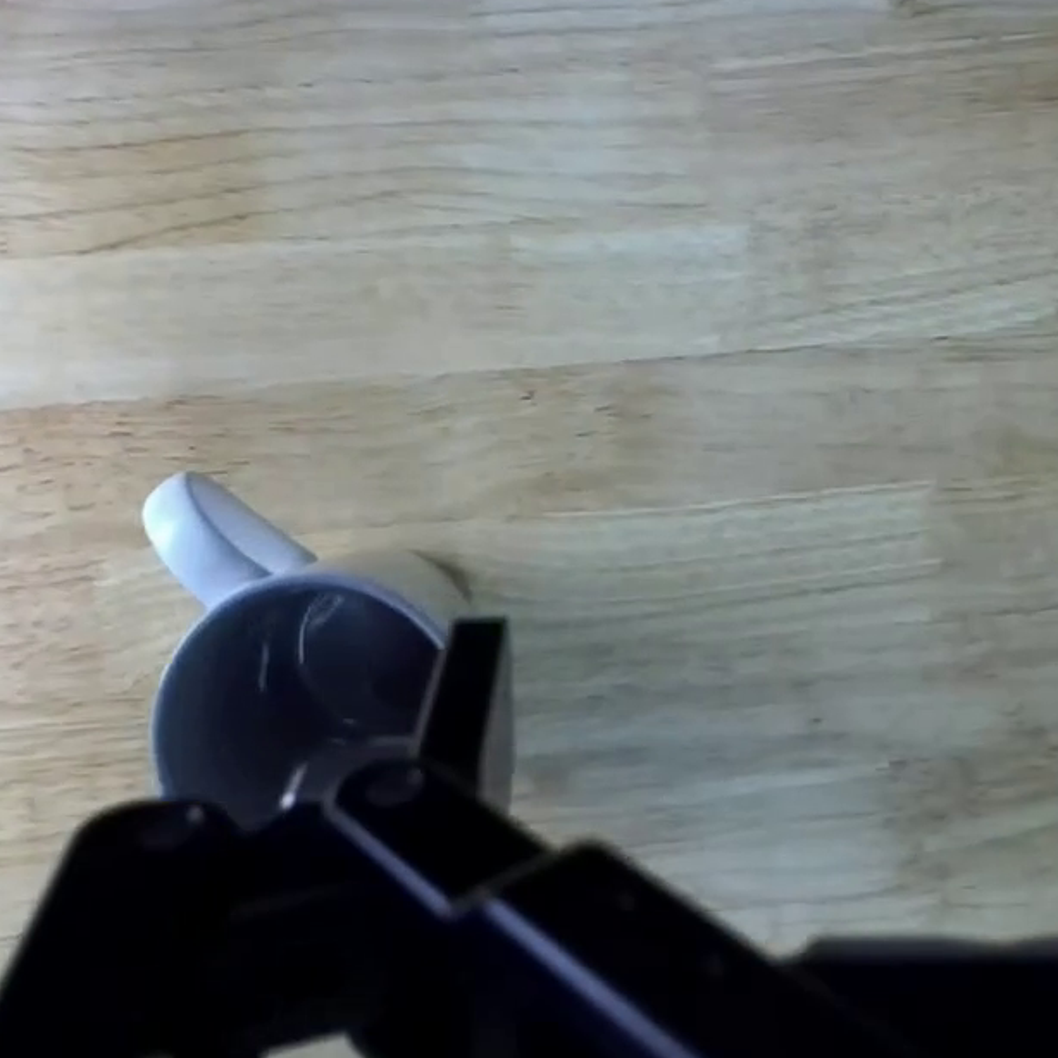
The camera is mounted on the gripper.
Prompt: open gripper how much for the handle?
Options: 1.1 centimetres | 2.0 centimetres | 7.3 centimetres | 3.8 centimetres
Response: 3.8 centimetres

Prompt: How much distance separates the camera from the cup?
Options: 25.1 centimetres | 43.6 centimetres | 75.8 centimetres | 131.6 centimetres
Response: 43.6 centimetres

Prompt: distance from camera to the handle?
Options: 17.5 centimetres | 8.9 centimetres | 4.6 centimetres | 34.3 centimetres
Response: 34.3 centimetres

